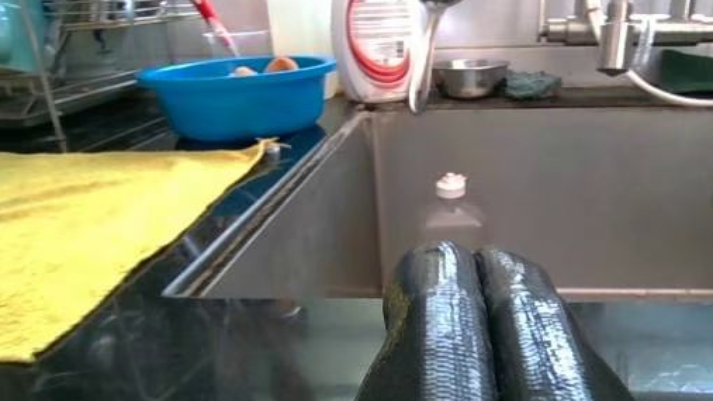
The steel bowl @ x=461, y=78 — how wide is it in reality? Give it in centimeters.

The breadth of the steel bowl @ x=461, y=78 is about 4.5 centimeters.

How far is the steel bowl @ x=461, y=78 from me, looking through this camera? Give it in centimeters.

The distance between the lens and the steel bowl @ x=461, y=78 is 59.3 centimeters.

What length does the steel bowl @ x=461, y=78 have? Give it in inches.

The object referred to as the steel bowl @ x=461, y=78 is roughly 2.9 inches long.

